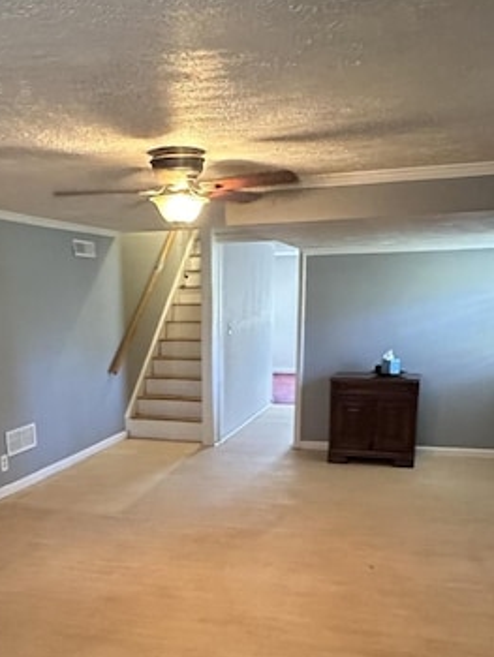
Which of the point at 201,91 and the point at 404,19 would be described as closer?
the point at 404,19

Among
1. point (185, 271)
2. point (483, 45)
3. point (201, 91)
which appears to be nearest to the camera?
point (483, 45)

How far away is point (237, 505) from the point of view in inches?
171

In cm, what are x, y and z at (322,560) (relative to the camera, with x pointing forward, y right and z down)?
(340, 43, 136)

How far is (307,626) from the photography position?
2673mm

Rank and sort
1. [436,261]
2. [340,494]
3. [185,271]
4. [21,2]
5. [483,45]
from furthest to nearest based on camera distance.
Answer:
[185,271]
[436,261]
[340,494]
[483,45]
[21,2]

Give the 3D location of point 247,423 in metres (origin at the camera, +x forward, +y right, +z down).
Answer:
(6.92, -0.01, 1.13)

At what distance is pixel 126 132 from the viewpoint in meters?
2.51

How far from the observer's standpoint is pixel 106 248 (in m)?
6.10

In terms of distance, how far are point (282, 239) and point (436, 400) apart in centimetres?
232

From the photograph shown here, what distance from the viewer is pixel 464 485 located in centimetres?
486

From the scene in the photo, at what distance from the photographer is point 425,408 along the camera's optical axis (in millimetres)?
5871

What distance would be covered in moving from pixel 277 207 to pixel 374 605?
219 cm

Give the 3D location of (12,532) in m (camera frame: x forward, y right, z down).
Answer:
(3.81, -1.53, 1.34)

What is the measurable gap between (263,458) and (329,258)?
76.1 inches

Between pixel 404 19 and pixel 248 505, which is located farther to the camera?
pixel 248 505

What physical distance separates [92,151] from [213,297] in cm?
321

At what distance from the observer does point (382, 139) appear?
2748 millimetres

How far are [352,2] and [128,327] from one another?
5.25 m

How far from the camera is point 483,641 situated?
256 centimetres

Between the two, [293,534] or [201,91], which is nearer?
[201,91]

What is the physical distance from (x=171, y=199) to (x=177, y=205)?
0.04 metres

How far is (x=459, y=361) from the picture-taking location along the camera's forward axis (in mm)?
5792
